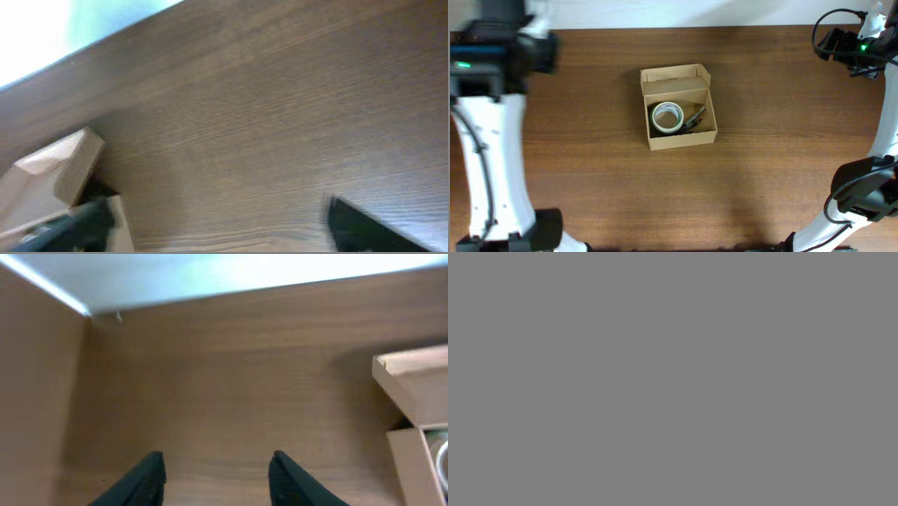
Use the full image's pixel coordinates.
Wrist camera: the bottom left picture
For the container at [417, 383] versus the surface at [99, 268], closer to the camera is the container at [417, 383].
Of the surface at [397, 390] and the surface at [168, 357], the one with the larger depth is the surface at [168, 357].
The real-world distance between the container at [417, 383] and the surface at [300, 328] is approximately 0.227 m.
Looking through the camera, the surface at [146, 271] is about 0.515 m away.
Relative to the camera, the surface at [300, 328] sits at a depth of 0.504 m.
